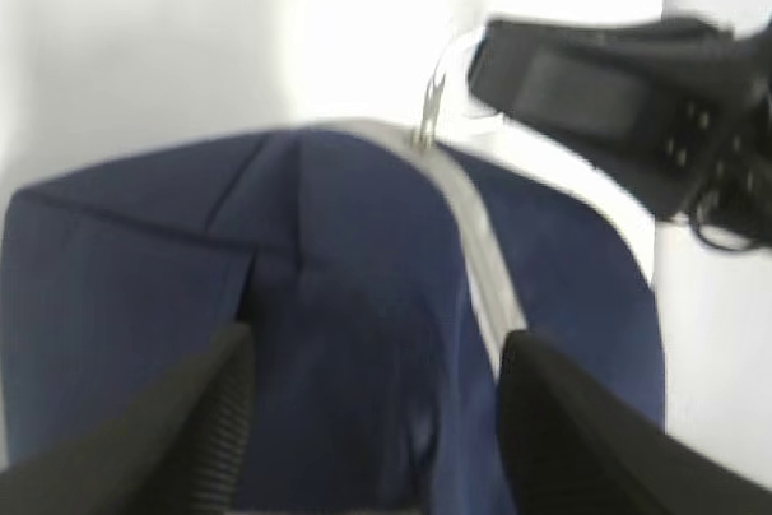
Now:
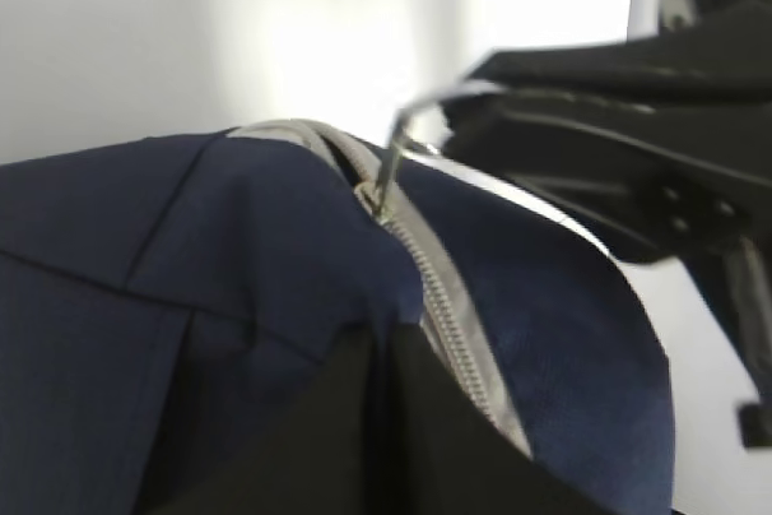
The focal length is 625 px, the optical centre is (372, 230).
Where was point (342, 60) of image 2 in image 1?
[388, 95]
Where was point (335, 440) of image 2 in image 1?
on the gripper
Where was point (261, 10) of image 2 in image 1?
[319, 51]
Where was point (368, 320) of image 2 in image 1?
moved
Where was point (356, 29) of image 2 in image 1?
[400, 70]
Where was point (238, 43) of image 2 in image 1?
[299, 78]
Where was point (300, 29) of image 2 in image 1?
[351, 68]
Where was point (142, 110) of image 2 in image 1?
[219, 128]
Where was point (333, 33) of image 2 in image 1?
[380, 72]
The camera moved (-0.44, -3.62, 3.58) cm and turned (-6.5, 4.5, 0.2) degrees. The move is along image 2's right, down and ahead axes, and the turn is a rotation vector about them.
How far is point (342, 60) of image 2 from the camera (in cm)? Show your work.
Same point in image 1: (388, 95)
Lens distortion: small
Corrected for the turn = (388, 95) rotated by (6.5, -4.5, -0.2) degrees = (338, 18)
Parallax in y = 18 − 60 = -42 px
Pixels from centre = 18 − 230 = -212 px
Depth = (focal length × move down − pixels from centre × move ahead) / parallax = (625 × (-3.62) − (-212) × 3.58) / (-42) = (-2262.5 − (-758.96)) / (-42) = -1503.54 / (-42) = 35.8 cm
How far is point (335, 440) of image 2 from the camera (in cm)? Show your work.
Same point in image 1: it moves with the camera, so can't triangulate
Depth ≈ 7.7 cm
